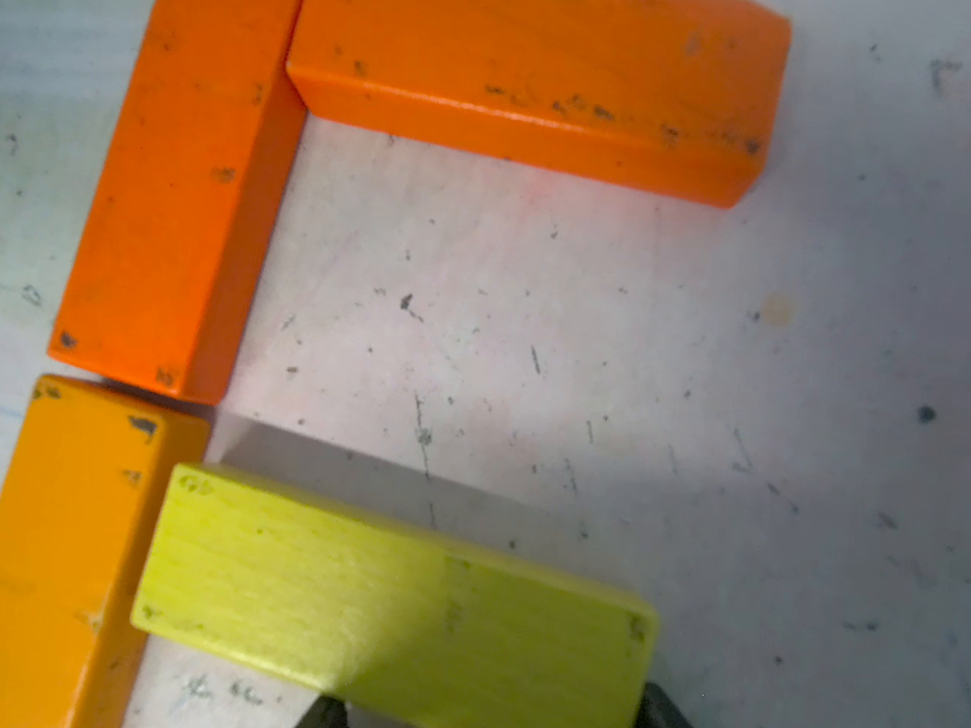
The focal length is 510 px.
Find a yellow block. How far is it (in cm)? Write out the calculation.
Location: (490, 649)
Edge pixels: (152, 545), (638, 700)
Apparent span = sqrt((638 - 152)^2 + (700 - 545)^2) = 510 px
Actual span ≈ 8.6 cm
Depth = focal length * actual span / apparent span = 510 * 8.6 / 510 = 8.6 cm
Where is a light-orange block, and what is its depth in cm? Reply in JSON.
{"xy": [212, 118], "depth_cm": 9.7}
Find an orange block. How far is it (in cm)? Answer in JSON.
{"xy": [24, 721], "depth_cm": 9.3}
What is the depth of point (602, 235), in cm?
10.4
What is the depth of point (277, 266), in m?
0.109
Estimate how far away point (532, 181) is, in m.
0.106
